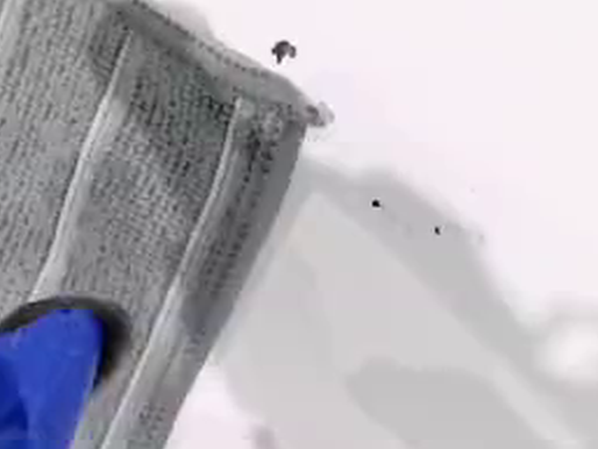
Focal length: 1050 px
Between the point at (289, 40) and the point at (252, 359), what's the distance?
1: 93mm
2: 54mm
2
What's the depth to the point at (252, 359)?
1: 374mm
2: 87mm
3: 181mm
3
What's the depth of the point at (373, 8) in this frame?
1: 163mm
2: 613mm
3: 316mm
1
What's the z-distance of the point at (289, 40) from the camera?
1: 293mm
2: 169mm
2
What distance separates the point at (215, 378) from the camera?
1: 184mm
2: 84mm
1
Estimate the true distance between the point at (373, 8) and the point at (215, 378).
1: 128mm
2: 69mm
2
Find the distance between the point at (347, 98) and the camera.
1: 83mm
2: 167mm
2
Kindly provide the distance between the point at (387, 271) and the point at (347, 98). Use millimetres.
28mm
